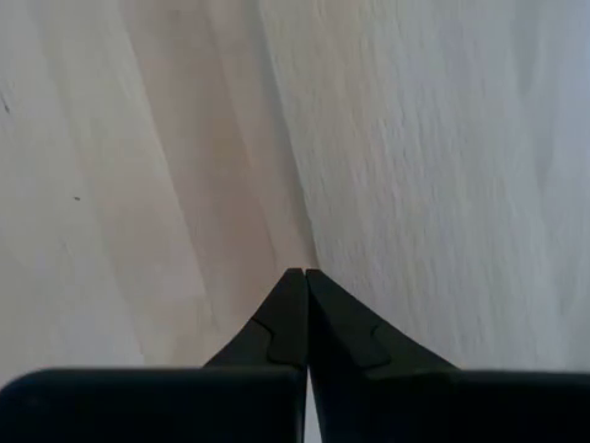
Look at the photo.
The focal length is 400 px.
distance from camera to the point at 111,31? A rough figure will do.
22 centimeters

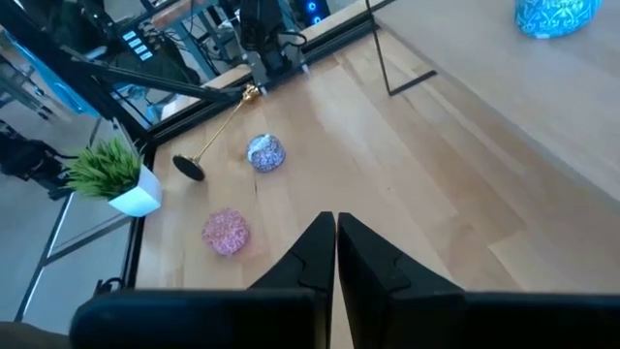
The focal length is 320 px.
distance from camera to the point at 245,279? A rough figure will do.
42 centimeters

